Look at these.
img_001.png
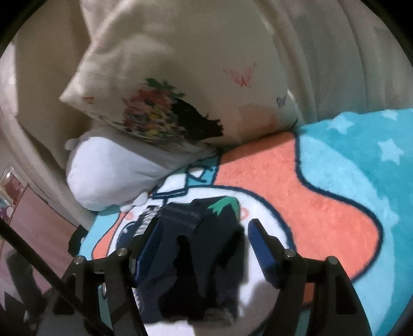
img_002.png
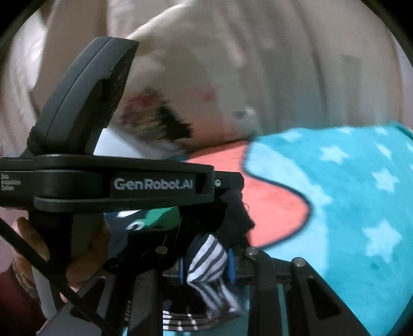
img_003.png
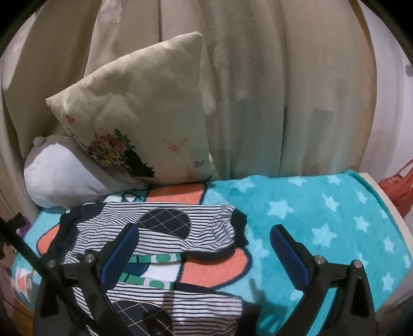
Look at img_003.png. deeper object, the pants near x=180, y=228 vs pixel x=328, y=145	pixel x=328, y=145
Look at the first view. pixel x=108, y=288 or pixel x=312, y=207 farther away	pixel x=312, y=207
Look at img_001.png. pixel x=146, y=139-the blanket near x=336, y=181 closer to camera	the blanket near x=336, y=181
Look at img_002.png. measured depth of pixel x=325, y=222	5.1in
